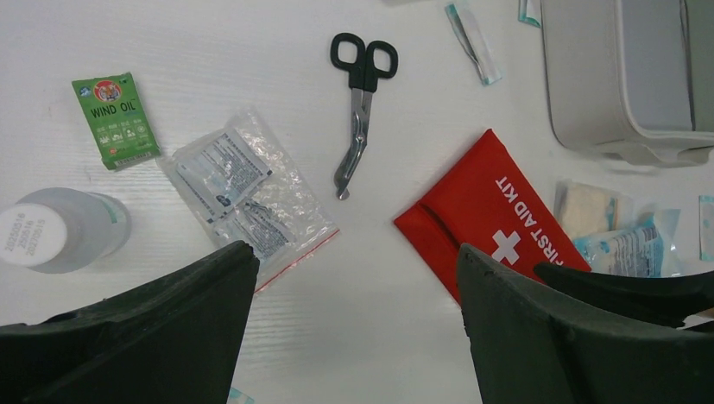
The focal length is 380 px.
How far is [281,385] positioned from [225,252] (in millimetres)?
213

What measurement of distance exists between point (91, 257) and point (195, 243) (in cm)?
8.0

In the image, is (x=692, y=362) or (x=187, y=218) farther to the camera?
(x=187, y=218)

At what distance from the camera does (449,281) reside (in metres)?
0.343

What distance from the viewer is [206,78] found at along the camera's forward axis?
28.7 centimetres

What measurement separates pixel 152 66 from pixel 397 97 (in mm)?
198

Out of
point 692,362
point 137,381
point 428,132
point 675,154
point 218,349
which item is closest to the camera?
point 692,362

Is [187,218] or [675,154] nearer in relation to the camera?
[187,218]

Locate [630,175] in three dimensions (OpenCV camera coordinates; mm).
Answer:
(337, -32, 448)

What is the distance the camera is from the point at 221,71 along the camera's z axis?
0.291 m

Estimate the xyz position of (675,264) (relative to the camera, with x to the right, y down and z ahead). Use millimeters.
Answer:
(401, 79, 455)

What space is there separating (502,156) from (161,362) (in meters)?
0.338

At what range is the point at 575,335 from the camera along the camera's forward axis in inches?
2.40

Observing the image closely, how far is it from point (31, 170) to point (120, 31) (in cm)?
11.2

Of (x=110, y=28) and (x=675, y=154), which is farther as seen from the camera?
(x=675, y=154)

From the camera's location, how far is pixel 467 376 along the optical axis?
1.169 feet

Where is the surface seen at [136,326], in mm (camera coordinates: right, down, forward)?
(-44, 25, 74)

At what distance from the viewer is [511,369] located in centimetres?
8.8

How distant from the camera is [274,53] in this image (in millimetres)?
305

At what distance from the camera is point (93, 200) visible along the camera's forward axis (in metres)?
0.206

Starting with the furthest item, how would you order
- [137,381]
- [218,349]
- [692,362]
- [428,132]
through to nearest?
[428,132] → [218,349] → [137,381] → [692,362]

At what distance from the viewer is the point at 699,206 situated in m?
0.492

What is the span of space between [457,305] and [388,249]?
91mm
